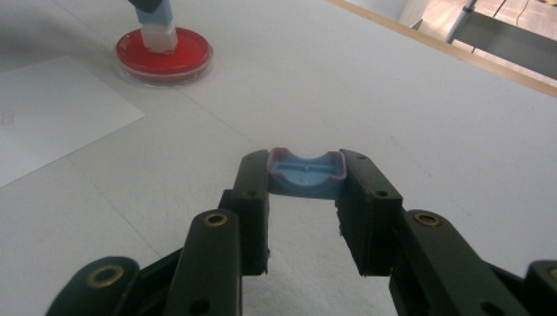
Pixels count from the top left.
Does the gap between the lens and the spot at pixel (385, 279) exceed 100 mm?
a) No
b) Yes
b
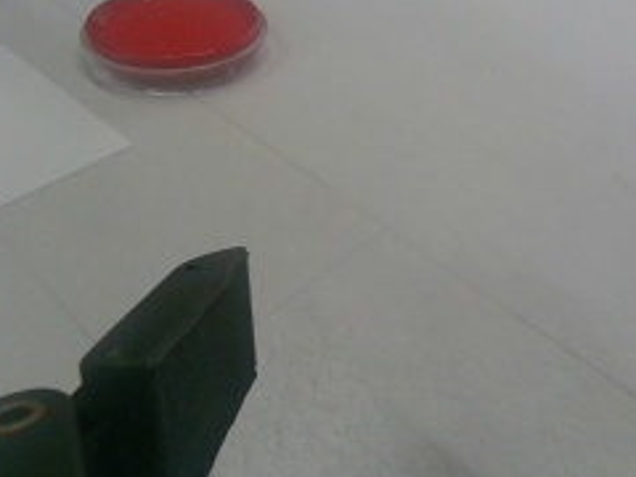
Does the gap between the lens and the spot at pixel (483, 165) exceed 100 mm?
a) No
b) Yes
b
